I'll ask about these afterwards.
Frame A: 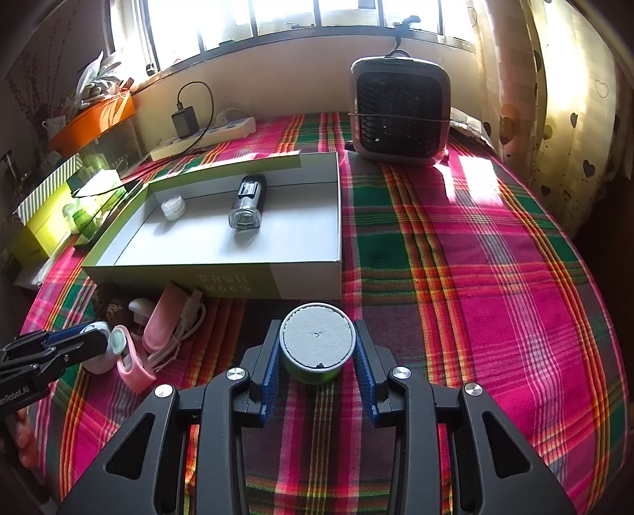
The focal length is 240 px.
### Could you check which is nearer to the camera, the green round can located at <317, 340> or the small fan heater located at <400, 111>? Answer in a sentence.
The green round can sits closer.

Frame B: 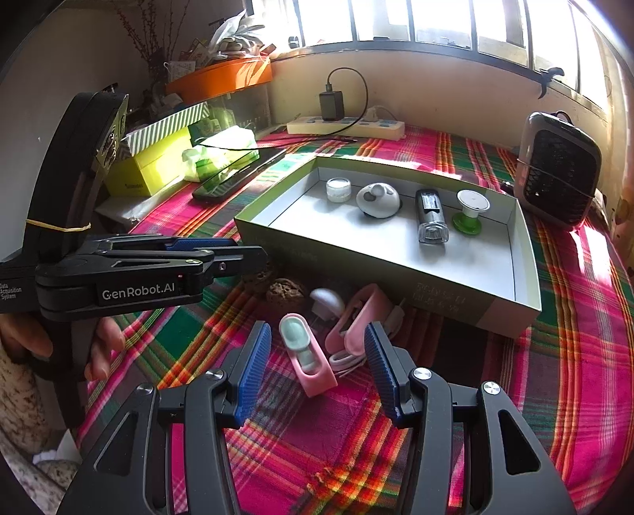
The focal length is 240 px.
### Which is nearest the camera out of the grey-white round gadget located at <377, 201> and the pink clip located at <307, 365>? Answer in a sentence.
Pretty sure it's the pink clip.

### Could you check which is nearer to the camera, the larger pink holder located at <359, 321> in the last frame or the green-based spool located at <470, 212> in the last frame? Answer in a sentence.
The larger pink holder is nearer.

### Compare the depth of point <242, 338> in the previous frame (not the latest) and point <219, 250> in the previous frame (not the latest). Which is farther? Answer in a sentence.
I'd go with point <219, 250> in the previous frame (not the latest).

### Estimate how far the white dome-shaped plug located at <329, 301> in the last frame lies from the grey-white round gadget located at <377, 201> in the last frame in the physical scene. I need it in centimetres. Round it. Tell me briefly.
13 centimeters

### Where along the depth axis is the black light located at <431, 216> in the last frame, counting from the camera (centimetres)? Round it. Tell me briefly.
Around 19 centimeters.

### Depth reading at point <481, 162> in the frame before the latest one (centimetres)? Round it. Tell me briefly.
Roughly 28 centimeters.

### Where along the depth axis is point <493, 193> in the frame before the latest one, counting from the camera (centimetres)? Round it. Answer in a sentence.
Its depth is about 22 centimeters.

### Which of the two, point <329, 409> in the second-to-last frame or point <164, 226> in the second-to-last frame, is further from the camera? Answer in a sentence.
Point <164, 226> in the second-to-last frame is deeper.

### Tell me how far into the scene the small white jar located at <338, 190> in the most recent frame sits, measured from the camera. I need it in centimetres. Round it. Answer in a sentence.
It's 25 centimeters away.

